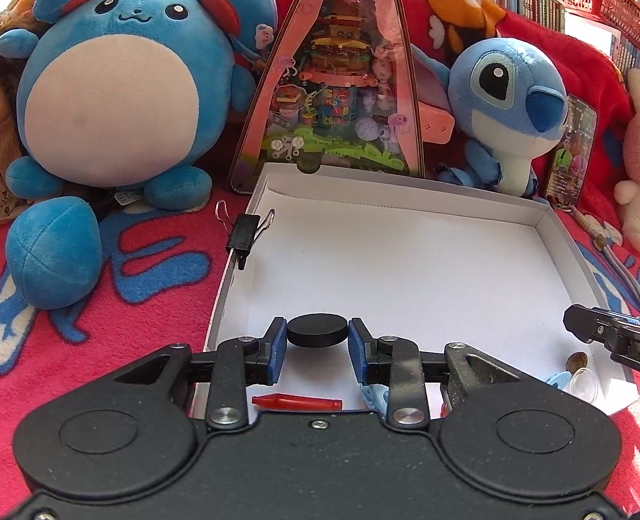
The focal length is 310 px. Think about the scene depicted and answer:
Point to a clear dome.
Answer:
(584, 384)

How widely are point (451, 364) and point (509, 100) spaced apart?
0.242 meters

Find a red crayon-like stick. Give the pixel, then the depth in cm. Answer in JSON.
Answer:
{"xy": [298, 402], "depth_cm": 14.6}

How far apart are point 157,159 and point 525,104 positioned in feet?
1.024

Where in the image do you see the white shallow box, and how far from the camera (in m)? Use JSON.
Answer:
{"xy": [405, 254], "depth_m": 0.241}

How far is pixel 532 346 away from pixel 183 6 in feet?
1.228

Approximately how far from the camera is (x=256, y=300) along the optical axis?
0.642 ft

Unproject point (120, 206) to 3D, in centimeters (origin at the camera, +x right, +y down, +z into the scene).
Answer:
(-18.7, -4.9, 24.5)

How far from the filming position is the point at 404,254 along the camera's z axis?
24.0 centimetres

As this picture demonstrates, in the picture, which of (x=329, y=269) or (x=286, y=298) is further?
(x=329, y=269)

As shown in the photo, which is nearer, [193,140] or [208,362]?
[208,362]

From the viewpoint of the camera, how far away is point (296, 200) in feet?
0.889

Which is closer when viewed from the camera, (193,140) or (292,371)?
(292,371)

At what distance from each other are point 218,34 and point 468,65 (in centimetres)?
21.9

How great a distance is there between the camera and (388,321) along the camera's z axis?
19.7cm

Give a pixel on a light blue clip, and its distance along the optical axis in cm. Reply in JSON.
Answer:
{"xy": [373, 394], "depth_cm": 14.9}

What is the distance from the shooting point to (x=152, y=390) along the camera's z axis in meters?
0.065

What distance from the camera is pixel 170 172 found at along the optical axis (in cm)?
23.6

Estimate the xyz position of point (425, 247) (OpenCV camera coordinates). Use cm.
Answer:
(8.7, -1.0, 24.8)

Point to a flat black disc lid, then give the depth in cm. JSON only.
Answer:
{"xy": [317, 329], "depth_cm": 14.8}

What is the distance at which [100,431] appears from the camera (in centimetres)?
4.6

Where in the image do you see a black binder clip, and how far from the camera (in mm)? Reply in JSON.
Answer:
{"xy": [244, 233], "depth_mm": 191}

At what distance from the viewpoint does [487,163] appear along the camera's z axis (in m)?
0.264
